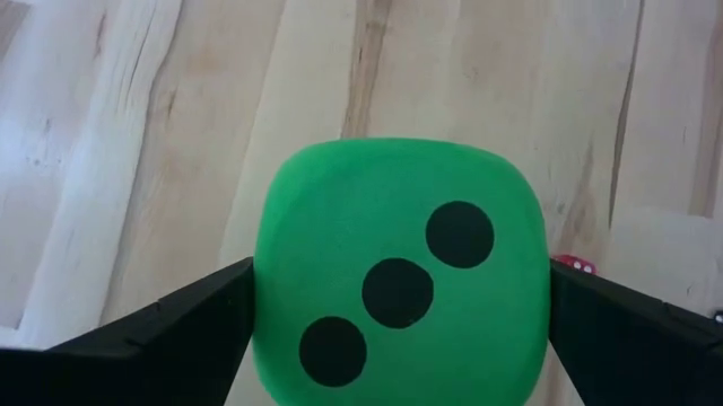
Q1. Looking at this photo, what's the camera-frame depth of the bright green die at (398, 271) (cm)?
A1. 9.2 cm, roughly.

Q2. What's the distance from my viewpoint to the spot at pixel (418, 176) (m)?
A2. 0.094 m, roughly.

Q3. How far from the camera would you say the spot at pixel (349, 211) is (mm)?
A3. Estimated at 93 mm.

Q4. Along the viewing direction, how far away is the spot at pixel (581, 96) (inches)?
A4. About 6.8 in.

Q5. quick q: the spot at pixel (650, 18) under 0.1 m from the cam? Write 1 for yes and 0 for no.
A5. 0

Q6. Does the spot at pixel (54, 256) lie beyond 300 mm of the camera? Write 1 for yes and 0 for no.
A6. 0

